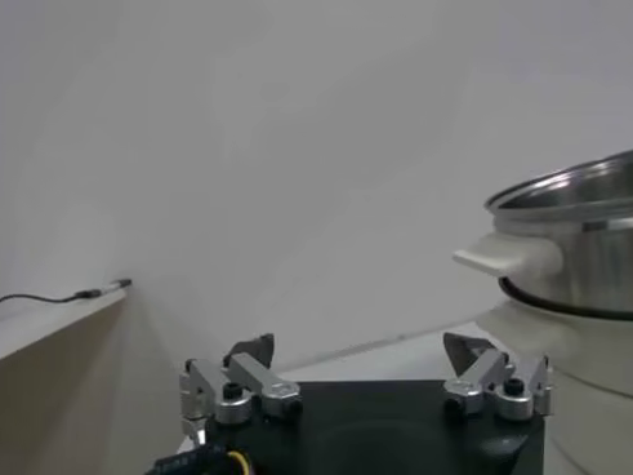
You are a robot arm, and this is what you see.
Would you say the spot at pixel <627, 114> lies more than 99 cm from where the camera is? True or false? false
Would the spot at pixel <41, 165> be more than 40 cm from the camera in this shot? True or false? true
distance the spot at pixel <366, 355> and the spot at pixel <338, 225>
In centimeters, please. 21.0 cm
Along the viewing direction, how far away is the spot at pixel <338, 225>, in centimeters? 67.6 cm
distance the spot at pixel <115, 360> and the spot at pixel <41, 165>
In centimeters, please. 34.1 cm
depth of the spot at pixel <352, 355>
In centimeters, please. 68.2 cm
